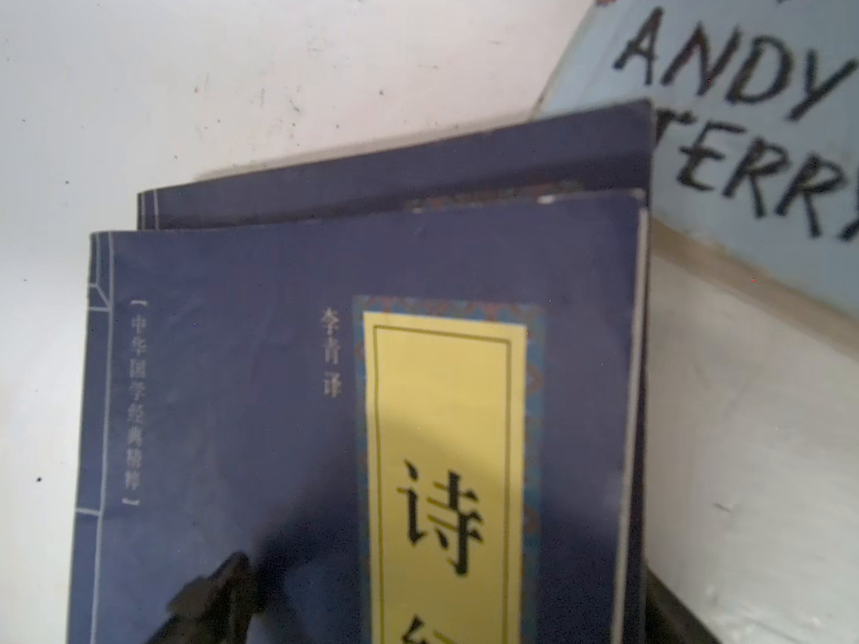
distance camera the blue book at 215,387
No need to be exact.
about 10 cm
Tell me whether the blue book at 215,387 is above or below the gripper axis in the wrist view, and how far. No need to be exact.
up: 3 cm
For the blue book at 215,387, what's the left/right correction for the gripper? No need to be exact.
left: 5 cm
